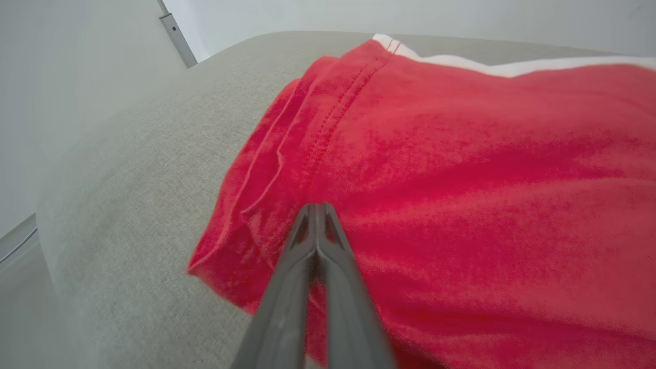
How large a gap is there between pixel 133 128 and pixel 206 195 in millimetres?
219

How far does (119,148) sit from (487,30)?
557 mm

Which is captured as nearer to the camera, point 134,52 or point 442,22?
point 442,22

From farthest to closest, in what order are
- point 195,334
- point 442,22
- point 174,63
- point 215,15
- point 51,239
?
point 174,63
point 215,15
point 442,22
point 51,239
point 195,334

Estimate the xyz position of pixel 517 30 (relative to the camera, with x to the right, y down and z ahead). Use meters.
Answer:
(0.290, -0.237, 0.398)

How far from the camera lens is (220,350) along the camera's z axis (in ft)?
0.369

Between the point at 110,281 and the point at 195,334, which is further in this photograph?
the point at 110,281

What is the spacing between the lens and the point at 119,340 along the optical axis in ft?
0.438

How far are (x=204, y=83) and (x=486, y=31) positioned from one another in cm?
44.4

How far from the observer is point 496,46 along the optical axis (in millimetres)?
249

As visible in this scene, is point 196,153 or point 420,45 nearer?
point 196,153

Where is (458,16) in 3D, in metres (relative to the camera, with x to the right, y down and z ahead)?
(0.216, -0.279, 0.437)

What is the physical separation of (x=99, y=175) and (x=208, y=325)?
24.4 centimetres

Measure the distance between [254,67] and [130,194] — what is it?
0.218m

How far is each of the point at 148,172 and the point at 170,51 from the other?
0.967 metres

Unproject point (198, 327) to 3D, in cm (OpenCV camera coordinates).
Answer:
(-6.6, 7.3, 12.3)

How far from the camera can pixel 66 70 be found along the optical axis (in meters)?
0.652

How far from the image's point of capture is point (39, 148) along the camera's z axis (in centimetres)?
60.6

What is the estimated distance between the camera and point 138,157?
25.9 cm

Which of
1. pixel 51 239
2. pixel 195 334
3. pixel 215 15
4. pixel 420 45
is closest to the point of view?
pixel 195 334

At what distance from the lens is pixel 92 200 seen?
23.4cm

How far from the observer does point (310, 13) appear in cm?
60.3

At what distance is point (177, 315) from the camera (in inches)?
5.13
